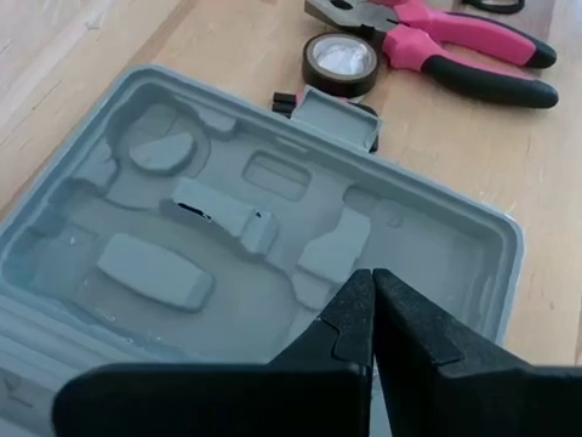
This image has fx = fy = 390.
- Figure out whether the point at x=318, y=188 or the point at x=397, y=86 is nearer the camera.
- the point at x=318, y=188
- Estimate the camera's range to the point at x=521, y=321.
- about 18.2 centimeters
- In this picture, how far from the camera is the point at x=334, y=17?
- about 23.3 centimeters
- Estimate depth: the point at x=418, y=344.
- about 6.3 centimeters
- For the log: distance between the point at x=334, y=17 and the point at x=418, y=344?
- about 22.0 centimeters
